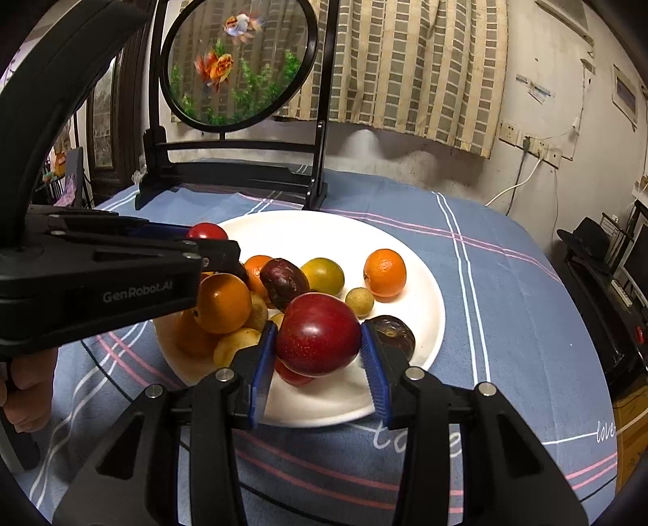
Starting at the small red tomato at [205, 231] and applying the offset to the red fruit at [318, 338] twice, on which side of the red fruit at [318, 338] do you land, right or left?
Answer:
Right
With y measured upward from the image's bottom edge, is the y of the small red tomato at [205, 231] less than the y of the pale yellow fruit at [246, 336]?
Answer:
No
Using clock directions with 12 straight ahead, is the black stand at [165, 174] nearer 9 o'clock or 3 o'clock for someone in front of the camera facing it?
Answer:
3 o'clock
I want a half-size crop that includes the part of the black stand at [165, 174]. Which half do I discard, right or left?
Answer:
Right
